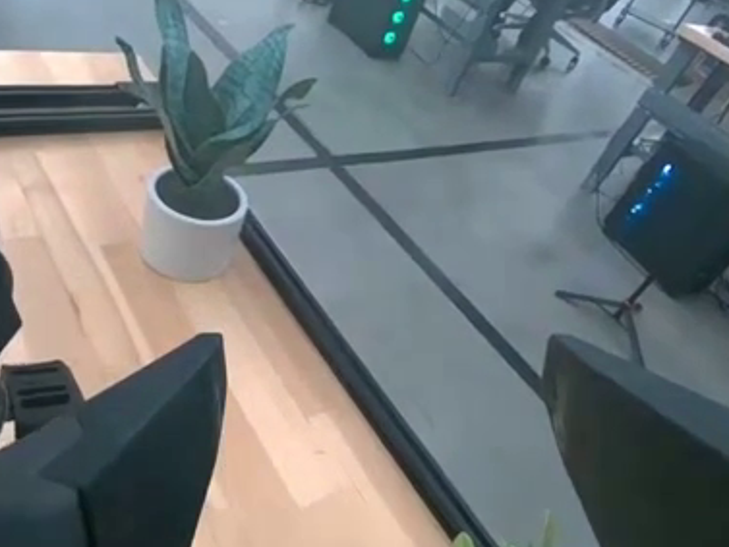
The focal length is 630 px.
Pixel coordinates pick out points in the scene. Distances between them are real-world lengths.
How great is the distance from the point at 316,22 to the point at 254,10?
1.324 feet

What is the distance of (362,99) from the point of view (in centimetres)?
323.6

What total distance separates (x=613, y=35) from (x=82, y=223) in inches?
186.37

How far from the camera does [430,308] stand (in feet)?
7.23

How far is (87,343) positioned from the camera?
512 mm

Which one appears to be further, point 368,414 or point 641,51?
point 641,51

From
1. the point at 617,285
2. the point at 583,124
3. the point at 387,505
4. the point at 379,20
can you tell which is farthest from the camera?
the point at 583,124

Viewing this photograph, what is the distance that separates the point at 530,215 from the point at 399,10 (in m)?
1.44

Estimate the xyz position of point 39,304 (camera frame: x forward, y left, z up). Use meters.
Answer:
(0.520, 0.280, -0.027)

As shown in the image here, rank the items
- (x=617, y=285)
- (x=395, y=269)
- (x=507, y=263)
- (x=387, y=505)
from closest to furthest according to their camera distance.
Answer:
1. (x=387, y=505)
2. (x=395, y=269)
3. (x=507, y=263)
4. (x=617, y=285)

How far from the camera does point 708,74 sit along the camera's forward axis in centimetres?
321.9

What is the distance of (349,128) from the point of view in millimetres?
2949

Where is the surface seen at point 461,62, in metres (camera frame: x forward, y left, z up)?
(3.775, -0.570, 1.260)

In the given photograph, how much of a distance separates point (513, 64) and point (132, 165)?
3903 millimetres

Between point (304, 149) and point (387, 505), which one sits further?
point (304, 149)

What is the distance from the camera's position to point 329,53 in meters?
3.52

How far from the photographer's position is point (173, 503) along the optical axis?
80mm

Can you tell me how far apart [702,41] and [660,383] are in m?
3.31

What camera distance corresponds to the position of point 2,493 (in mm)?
54

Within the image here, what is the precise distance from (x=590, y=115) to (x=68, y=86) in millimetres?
4058

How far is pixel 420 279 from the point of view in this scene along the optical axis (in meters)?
2.30

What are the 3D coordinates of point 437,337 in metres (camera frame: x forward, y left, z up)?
(2.107, -0.239, -0.211)

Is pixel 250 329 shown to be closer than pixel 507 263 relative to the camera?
Yes
